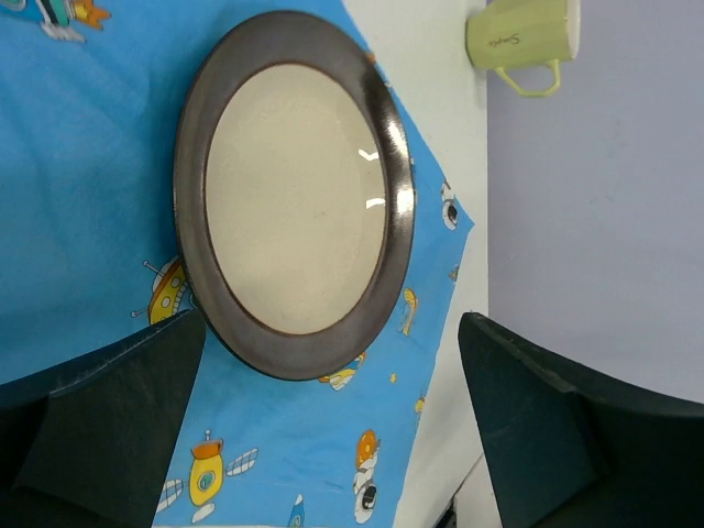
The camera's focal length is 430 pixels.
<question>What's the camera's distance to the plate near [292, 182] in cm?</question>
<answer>27.6 centimeters.</answer>
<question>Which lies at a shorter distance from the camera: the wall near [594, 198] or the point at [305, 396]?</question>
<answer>The point at [305, 396].</answer>
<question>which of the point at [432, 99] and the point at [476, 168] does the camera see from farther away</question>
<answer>The point at [476, 168].</answer>
